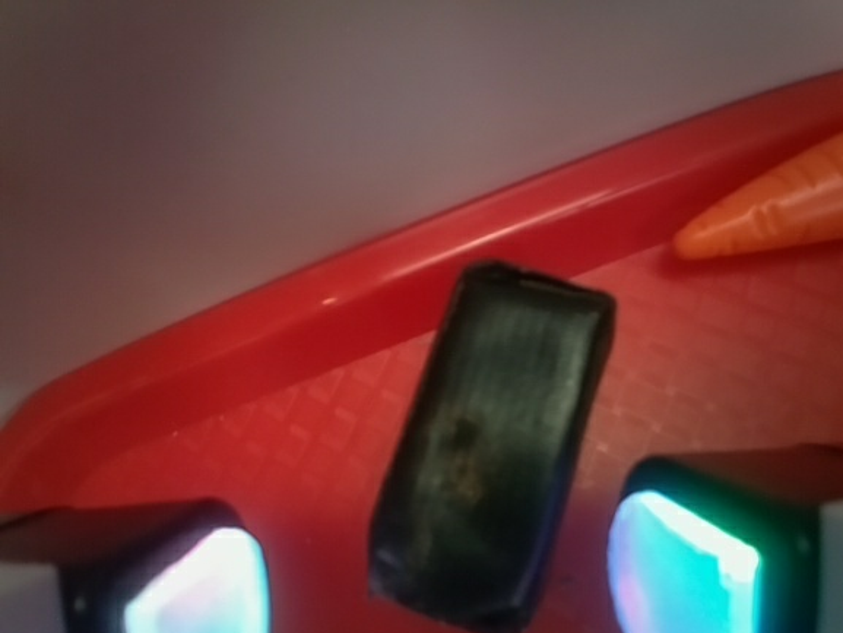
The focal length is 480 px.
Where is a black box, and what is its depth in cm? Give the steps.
Position in the image: (496, 446)
Edges: (438, 618), (536, 274)
Size in pixels = sqrt((536 - 438)^2 + (618 - 274)^2) = 358 px
Physical size: about 4.6 cm
Distance from the camera = focal length * physical size / size in pixels = 480 * 4.6 / 358 = 6.2 cm
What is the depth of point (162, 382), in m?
0.105
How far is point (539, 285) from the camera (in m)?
0.067
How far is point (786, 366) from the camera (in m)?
0.097
